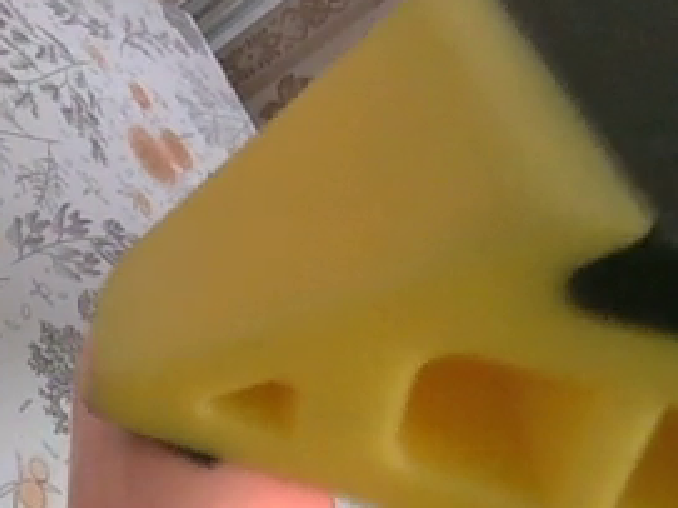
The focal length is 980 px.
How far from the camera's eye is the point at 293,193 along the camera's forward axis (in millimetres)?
66

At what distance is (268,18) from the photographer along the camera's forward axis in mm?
827

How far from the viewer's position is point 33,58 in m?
0.466

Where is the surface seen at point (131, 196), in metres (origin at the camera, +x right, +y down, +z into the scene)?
(-0.104, -0.029, 0.479)

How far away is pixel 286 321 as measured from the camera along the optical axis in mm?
58

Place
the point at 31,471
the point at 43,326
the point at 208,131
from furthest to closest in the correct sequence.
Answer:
the point at 208,131
the point at 43,326
the point at 31,471

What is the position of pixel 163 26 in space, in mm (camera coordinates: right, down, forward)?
(-126, -164, 687)

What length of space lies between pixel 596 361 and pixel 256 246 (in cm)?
2.2

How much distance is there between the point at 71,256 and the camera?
396 millimetres

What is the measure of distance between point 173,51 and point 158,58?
4.1 centimetres

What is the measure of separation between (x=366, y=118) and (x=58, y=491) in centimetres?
27.1

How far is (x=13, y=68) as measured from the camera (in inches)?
17.36

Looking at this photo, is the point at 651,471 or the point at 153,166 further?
the point at 153,166

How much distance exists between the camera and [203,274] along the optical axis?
0.066m

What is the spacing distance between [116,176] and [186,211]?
0.417 meters

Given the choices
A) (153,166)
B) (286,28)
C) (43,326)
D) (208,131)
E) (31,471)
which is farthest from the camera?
(286,28)

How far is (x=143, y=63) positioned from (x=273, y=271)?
1.866ft

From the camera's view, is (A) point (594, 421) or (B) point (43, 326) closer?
(A) point (594, 421)

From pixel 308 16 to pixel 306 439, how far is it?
30.78 inches

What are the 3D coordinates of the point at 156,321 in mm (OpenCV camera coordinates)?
(-12, 5, 66)

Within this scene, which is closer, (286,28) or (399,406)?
(399,406)

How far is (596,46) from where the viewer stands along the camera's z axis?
0.209ft

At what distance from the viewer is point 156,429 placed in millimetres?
65
